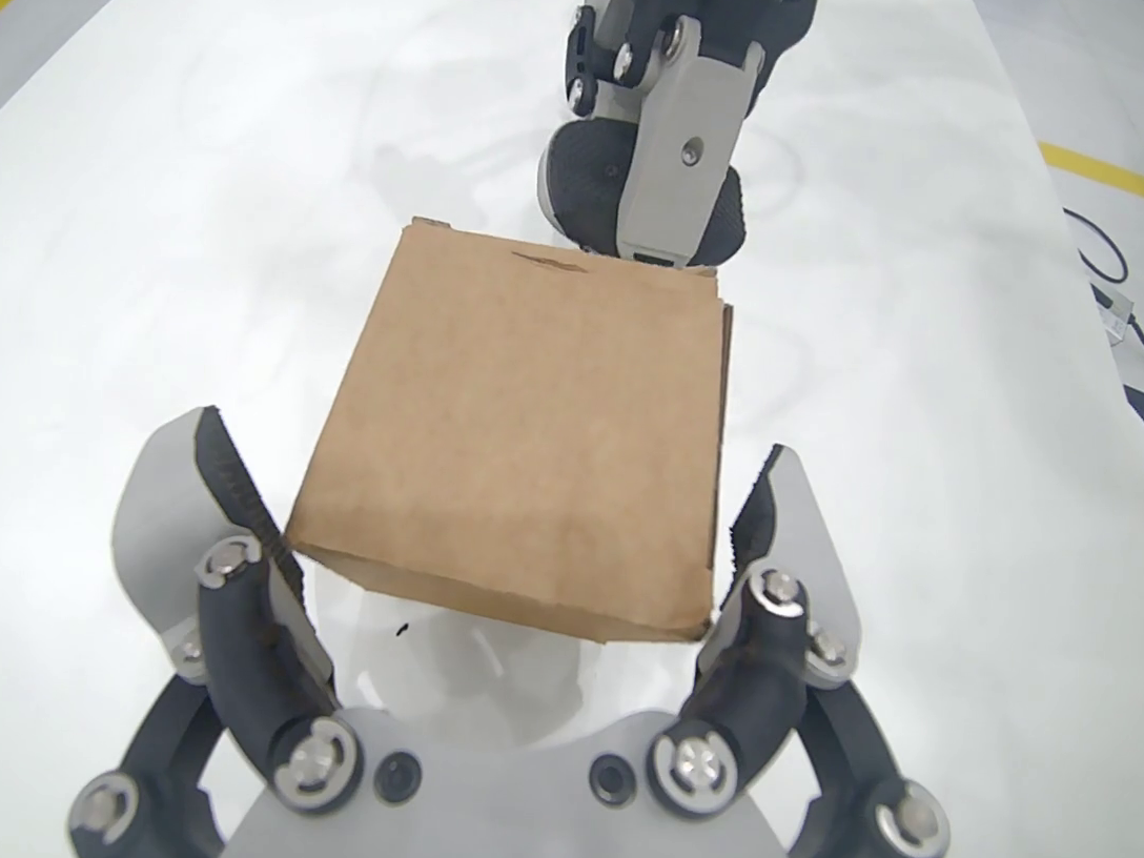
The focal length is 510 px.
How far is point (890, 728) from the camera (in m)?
0.157
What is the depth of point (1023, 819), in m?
0.147
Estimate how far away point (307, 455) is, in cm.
18.0
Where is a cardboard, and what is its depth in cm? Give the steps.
Position in the image: (519, 444)
Endpoints: (335, 398), (717, 467)
Apparent size = sqrt((717 - 335)^2 + (467 - 398)^2) = 388 px
True size ≈ 7.9 cm
Distance from the camera = focal length * true size / apparent size = 510 * 7.9 / 388 = 10.4 cm
